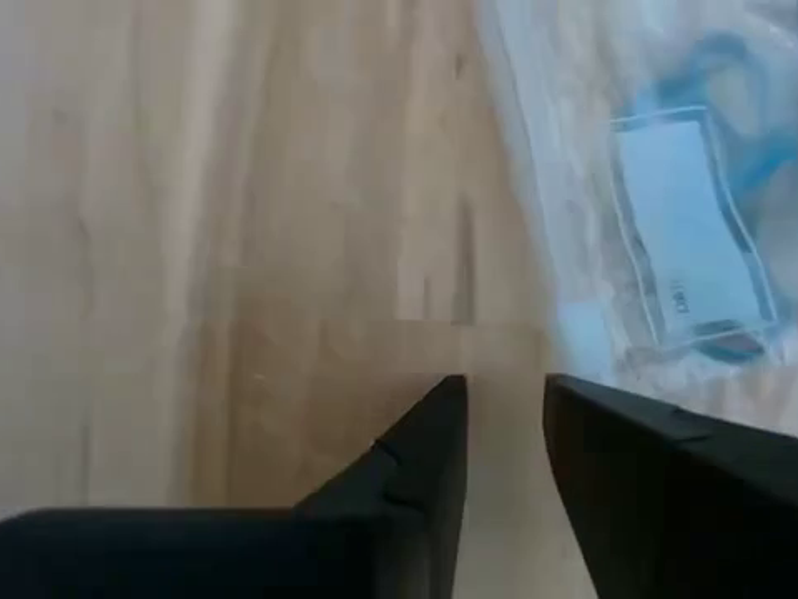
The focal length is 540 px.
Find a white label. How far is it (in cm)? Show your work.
Pixel: (707, 293)
Endpoints: (660, 122), (713, 322)
Span in the image = √((713 − 660)² + (322 − 122)²) = 207 px
Real span ≈ 5.2 cm
Distance from the camera = focal length × real span / span in the image = 540 × 5.2 / 207 = 13.6 cm
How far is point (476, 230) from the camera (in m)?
0.119
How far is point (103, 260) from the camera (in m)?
0.096
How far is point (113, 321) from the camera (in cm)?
9.5
